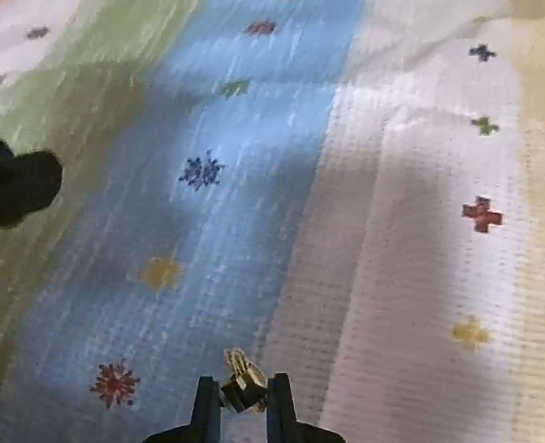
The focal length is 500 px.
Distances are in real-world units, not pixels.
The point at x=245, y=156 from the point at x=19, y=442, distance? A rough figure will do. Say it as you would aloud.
Seven inches.

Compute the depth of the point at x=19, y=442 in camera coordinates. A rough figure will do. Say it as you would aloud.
Seven inches.

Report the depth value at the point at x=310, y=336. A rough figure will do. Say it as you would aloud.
Eight inches.

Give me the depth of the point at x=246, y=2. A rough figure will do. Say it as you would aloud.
Thirteen inches.

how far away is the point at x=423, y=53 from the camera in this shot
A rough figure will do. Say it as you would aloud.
Eleven inches.

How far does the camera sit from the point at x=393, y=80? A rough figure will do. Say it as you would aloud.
Eleven inches.

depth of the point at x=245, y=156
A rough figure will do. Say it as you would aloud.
Ten inches.

